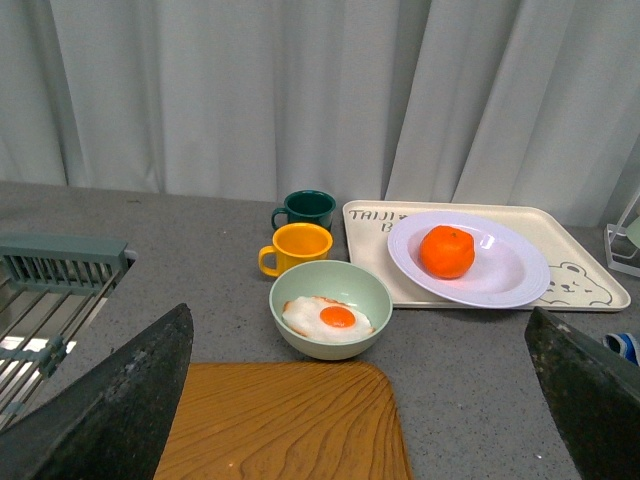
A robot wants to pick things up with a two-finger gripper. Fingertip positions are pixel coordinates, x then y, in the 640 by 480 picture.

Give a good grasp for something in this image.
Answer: [[414, 246], [478, 264]]

